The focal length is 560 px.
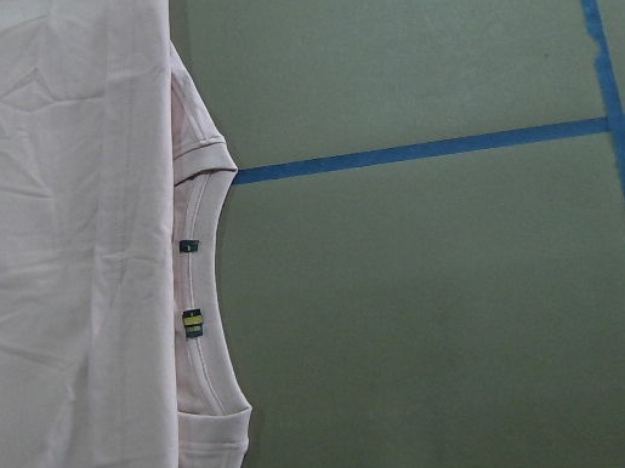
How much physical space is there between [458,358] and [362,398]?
63mm

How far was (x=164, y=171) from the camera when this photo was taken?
0.377m

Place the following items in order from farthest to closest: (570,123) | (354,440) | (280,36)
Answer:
(280,36) → (570,123) → (354,440)

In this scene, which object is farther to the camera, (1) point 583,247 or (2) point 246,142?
(2) point 246,142

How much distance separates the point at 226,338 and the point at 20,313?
140mm

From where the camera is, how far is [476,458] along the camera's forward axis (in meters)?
0.325

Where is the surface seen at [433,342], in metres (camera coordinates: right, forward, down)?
(0.074, 0.342, 0.066)

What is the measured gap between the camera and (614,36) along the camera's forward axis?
368 mm

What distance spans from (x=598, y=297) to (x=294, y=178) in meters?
0.202

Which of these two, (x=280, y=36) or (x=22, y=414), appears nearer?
(x=22, y=414)

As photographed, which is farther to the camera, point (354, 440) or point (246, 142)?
point (246, 142)

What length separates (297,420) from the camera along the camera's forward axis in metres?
0.341

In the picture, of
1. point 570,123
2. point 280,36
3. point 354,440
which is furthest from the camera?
point 280,36

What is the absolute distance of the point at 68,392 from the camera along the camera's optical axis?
1.166 ft

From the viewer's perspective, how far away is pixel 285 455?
338 millimetres

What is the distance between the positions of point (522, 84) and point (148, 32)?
0.262 m

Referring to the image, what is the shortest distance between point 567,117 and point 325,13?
176 mm

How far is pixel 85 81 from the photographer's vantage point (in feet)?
1.318

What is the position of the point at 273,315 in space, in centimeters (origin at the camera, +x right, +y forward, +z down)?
(-2.5, 35.6, 5.2)

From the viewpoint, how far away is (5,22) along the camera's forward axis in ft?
1.380

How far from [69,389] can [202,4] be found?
11.04 inches

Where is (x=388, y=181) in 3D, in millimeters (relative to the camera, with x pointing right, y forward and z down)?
(50, 365, -34)

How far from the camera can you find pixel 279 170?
0.375 m
